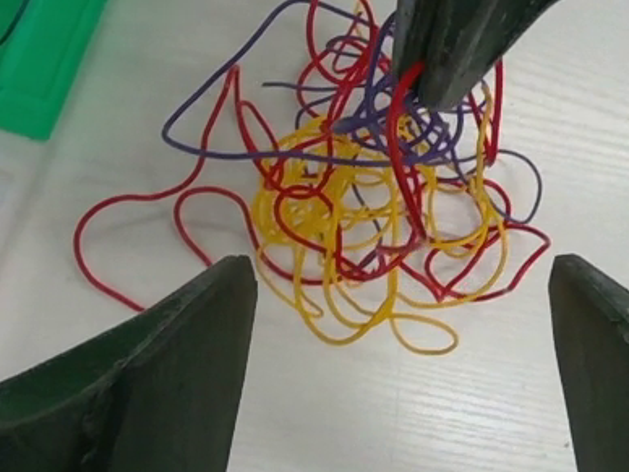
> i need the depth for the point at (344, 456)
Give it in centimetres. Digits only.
34.2
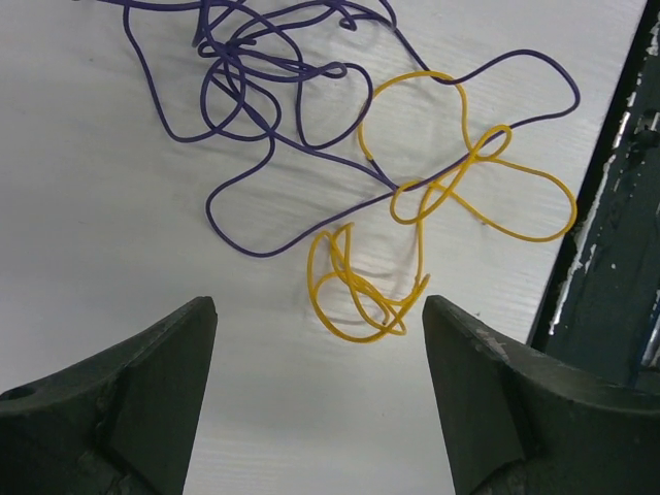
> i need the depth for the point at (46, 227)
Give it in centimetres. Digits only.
17.7
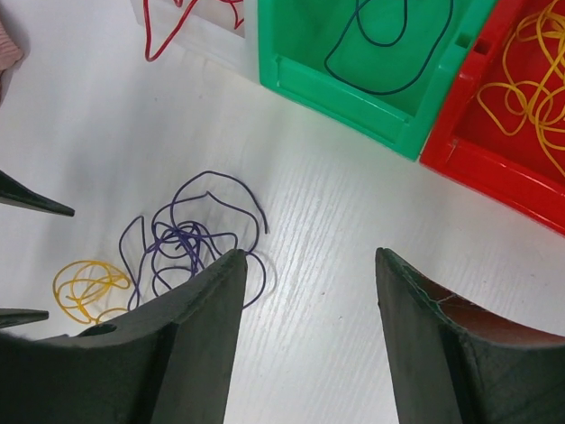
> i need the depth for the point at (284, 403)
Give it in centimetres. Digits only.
29.0
